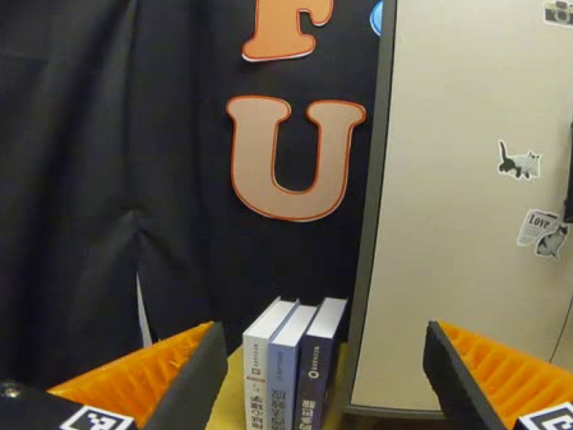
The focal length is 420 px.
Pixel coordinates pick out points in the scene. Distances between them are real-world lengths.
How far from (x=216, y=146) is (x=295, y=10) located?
0.44 meters

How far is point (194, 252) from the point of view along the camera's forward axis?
3.684ft

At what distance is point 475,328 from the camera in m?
0.47

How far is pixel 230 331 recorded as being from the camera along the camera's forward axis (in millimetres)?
1190

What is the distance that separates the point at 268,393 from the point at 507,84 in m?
0.58

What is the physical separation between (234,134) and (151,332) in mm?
710

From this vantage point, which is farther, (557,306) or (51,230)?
(51,230)

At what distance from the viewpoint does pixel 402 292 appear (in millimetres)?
486

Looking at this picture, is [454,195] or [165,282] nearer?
[454,195]

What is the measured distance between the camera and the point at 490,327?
46.6 cm

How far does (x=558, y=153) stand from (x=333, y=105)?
1.984 ft

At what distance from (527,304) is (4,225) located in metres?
0.85

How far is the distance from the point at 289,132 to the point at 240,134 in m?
0.13

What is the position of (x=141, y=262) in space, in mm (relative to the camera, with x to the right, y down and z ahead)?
(-399, 162, 1079)

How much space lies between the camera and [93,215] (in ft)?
3.00

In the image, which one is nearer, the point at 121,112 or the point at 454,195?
the point at 454,195

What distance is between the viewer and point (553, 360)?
445 millimetres

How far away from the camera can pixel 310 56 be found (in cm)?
90.8

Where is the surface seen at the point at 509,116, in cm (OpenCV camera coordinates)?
(25.5, -11.8, 40.2)

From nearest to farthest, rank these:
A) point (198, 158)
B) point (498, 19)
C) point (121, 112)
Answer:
point (498, 19) < point (121, 112) < point (198, 158)

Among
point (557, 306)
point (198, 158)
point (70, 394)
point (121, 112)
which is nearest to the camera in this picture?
point (70, 394)

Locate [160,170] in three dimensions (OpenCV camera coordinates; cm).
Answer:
(-33.4, -12.1, 103.6)

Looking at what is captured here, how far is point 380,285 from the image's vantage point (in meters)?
0.49
